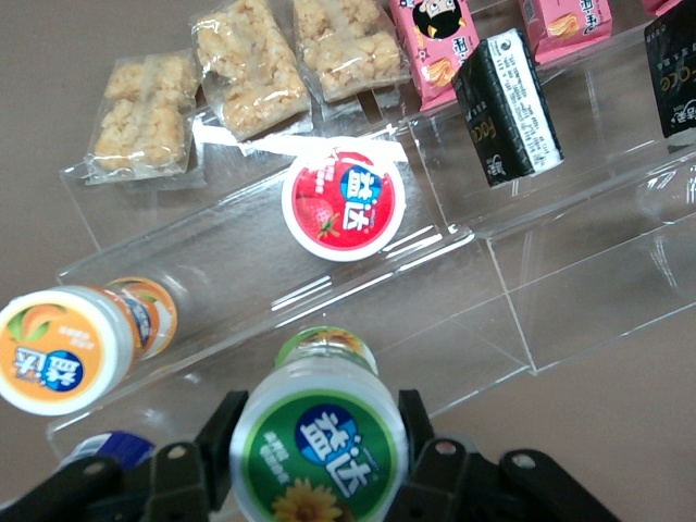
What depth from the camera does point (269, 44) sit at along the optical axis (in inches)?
11.95

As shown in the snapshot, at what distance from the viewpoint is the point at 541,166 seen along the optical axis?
0.707ft

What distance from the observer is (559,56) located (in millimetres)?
303

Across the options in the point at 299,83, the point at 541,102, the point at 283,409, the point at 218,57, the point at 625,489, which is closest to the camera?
the point at 283,409

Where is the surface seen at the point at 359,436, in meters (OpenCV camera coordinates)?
(0.002, 0.051, 0.121)

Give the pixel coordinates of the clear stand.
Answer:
[457,272]

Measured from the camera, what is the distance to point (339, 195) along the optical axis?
183 millimetres

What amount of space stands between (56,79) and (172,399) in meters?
0.289

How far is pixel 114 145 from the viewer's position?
0.944ft

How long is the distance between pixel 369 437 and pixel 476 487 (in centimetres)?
3.5

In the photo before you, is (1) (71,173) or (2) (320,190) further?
(1) (71,173)

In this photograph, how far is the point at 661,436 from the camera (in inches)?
14.73

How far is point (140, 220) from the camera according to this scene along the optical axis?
0.341 metres

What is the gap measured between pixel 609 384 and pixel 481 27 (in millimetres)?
332

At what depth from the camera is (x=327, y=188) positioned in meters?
0.182

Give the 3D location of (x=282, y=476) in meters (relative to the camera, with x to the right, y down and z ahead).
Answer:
(-0.020, 0.062, 0.121)

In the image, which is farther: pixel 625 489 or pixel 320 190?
pixel 625 489

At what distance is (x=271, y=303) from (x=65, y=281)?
0.557ft
